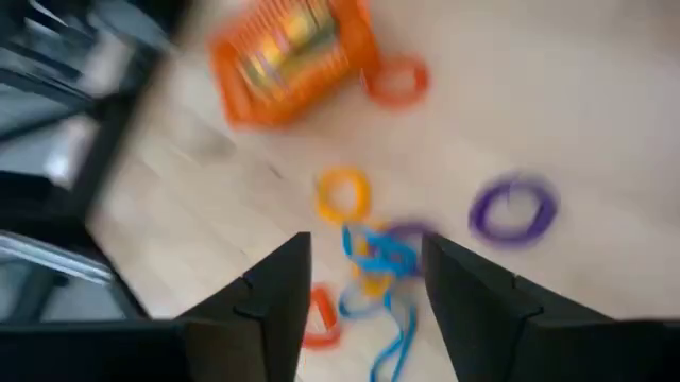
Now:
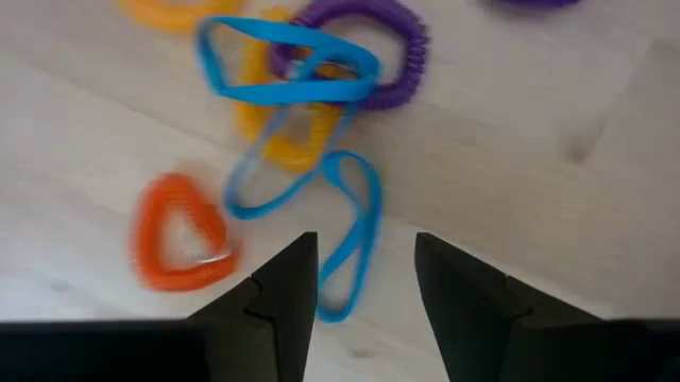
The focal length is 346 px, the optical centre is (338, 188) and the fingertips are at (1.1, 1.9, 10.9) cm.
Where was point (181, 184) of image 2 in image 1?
[320, 291]
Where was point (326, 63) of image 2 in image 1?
[392, 253]
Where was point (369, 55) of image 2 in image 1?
[411, 252]
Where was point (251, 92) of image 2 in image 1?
[359, 260]
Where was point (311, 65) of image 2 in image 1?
[386, 253]
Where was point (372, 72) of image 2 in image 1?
[412, 260]
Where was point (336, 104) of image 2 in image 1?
[394, 271]
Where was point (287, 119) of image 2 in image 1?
[373, 273]
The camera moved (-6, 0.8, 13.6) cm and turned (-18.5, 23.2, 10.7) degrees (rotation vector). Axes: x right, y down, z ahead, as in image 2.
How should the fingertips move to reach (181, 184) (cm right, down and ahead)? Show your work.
In image 1: (320, 291)
Lens distortion: small, but the parallax is too slight for a reliable depth
Estimated depth ~ 14.2 cm
Right of the camera = (x - centre x) * depth / focal length = (181 - 338) * 14.2 / 346 = -6.4 cm
Down from the camera = (y - centre y) * depth / focal length = (184 - 188) * 14.2 / 346 = -0.2 cm
Offset = (right, down, depth) - fingertips = (-6.4, -0.2, 14.2) - (1.1, 1.9, 10.9) = (-7.5, -2.1, 3.3) cm
Would closing now pinch that exact spot? no
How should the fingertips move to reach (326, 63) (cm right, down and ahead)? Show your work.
In image 1: (392, 253)
Lens distortion: small
Corrected for the turn = (392, 253) rotated by (18.5, -23.2, -10.7) degrees = (250, 142)
Shift in y = 142 - 63 = 79 px
Pixels from centre = 142 - 188 = -46 px
Depth = (focal length * move down - pixels from centre * move ahead) / shift = (346 * 0.8 - (-46) * 13.6) / 79 = (276.8 - (-625.6)) / 79 = 902.4 / 79 = 11.4 cm
Right of the camera = (x - centre x) * depth / focal length = (326 - 338) * 11.4 / 346 = -0.4 cm
Down from the camera = (y - centre y) * depth / focal length = (63 - 188) * 11.4 / 346 = -4.1 cm
Offset = (right, down, depth) - fingertips = (-0.4, -4.1, 11.4) - (1.1, 1.9, 10.9) = (-1.5, -6.0, 0.5) cm
Would closing now pinch that exact spot? no
